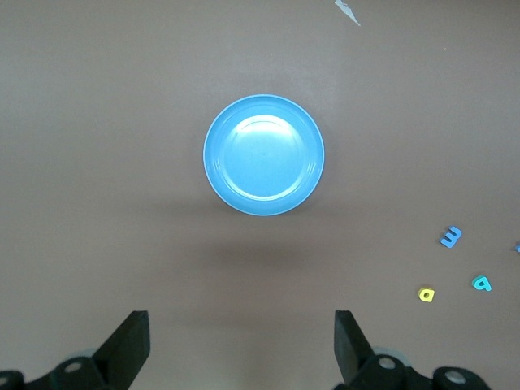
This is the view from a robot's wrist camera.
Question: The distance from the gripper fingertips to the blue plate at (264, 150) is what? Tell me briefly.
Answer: Roughly 392 mm.

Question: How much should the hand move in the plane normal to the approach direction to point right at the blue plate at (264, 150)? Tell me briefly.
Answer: Shift 13 mm right and 110 mm up.

